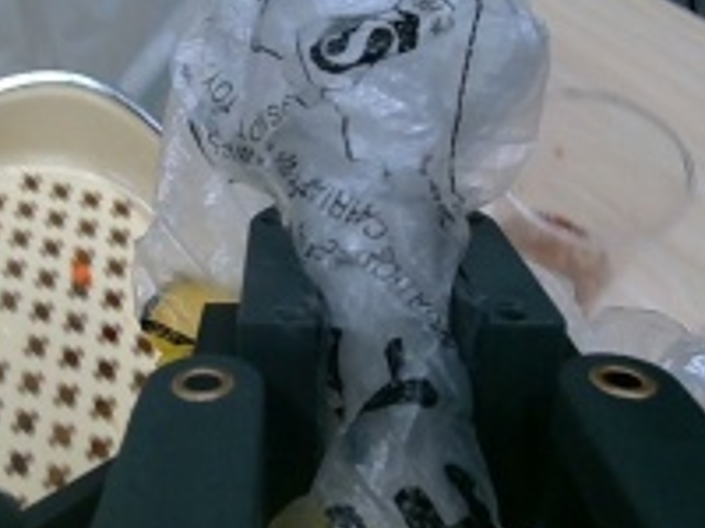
How far into the scene is the point at x=89, y=128, counting from the camera (centimeters)?
24.2 centimetres
Looking at this photo, is the point at x=495, y=424 farther from the camera than the point at x=40, y=103?
no
Which has more distance from the camera: the point at x=414, y=103 or the point at x=118, y=329?
the point at x=118, y=329
If you measured straight from the point at x=273, y=322 to the point at x=40, y=103 with a ruler, what would you get (centimeters)?
19.3 centimetres
please estimate depth for the point at x=273, y=322
Measure in centimeters.
7.7 centimetres
Estimate the distance from the camera to the point at x=452, y=374. Measure in centimeters.
8.5 centimetres
Kindly provide the distance between the point at x=414, y=103 and the point at x=452, y=374. Measure in centimeters.
3.1 centimetres
